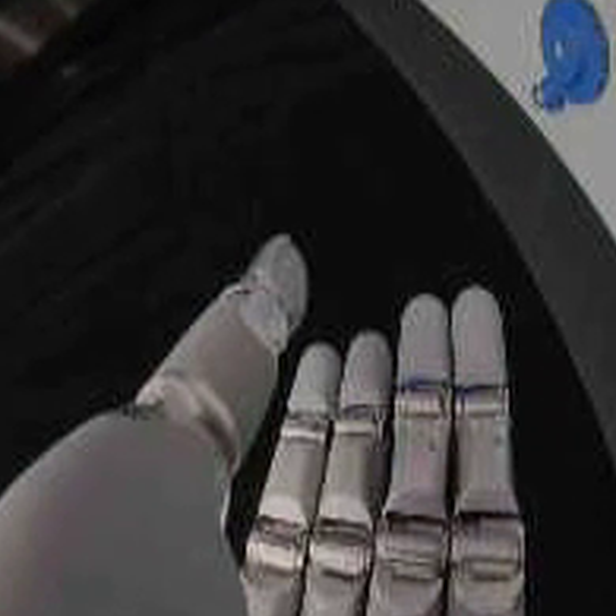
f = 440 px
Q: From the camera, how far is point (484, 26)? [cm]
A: Around 39 cm.
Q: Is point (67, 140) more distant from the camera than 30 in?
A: Yes.
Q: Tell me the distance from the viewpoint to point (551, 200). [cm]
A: Around 39 cm.
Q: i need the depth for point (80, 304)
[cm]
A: Around 92 cm.
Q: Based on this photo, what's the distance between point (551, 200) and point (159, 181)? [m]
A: Around 0.84 m.
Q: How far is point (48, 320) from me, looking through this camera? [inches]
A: Around 36 in.
